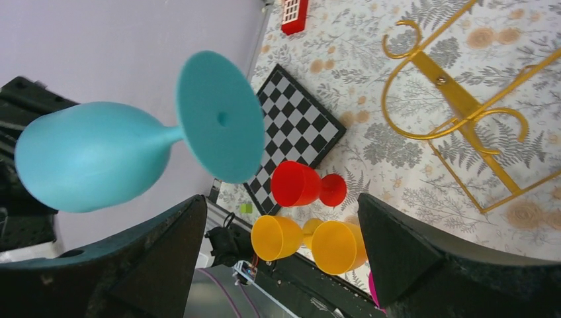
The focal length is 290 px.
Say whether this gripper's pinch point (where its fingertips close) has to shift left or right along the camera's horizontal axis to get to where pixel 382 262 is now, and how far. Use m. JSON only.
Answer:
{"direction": "right", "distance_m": 0.039}

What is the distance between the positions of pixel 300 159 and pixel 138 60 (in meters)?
0.504

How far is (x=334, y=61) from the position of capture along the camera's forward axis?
0.714 m

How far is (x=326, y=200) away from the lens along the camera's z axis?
660 mm

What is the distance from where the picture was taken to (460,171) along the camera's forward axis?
1.640 feet

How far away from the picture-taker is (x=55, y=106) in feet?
0.858

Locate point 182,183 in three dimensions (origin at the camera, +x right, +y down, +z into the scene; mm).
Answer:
(-333, 71, 942)

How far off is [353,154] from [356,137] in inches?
1.55

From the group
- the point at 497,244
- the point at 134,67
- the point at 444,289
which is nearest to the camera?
the point at 444,289

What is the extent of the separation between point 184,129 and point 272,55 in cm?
79.5

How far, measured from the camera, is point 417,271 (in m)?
0.082

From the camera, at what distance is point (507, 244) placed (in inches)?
17.45

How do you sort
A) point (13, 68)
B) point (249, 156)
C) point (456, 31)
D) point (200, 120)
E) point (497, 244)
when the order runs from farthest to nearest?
point (13, 68) > point (456, 31) > point (497, 244) > point (249, 156) > point (200, 120)

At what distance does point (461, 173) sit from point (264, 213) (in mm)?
461

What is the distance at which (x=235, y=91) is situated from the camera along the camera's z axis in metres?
0.165

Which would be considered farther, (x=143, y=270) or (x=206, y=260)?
(x=206, y=260)

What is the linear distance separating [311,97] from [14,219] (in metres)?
0.591

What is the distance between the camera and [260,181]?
30.88 inches

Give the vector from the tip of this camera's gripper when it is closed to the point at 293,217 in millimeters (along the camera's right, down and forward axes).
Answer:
(26, 121, 571)

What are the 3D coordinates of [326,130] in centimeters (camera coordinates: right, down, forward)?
(10.1, -7.3, 67.1)

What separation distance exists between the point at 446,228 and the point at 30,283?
0.569 m

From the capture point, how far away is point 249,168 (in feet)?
0.544

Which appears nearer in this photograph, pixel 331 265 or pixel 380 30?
pixel 331 265

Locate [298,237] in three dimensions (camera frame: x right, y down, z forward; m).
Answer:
(0.029, 0.146, 0.555)

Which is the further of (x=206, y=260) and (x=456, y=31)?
(x=206, y=260)

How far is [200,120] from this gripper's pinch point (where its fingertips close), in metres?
0.057

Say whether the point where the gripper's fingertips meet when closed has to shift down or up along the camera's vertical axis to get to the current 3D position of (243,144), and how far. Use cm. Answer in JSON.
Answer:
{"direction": "up", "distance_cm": 2.9}
